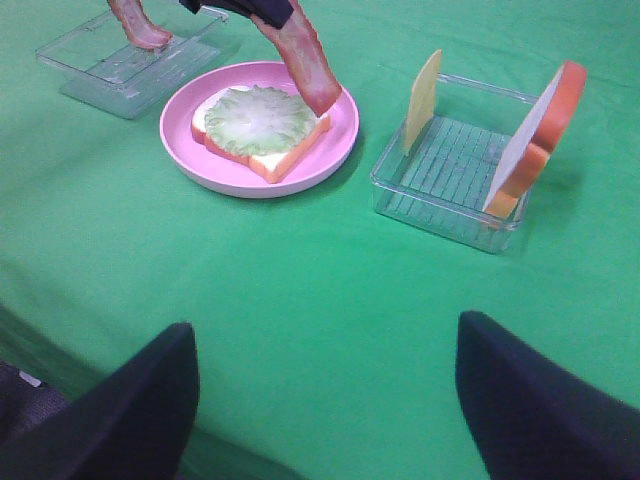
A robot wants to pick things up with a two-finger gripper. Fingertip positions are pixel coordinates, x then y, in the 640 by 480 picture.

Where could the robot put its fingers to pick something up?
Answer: [[531, 103], [585, 118]]

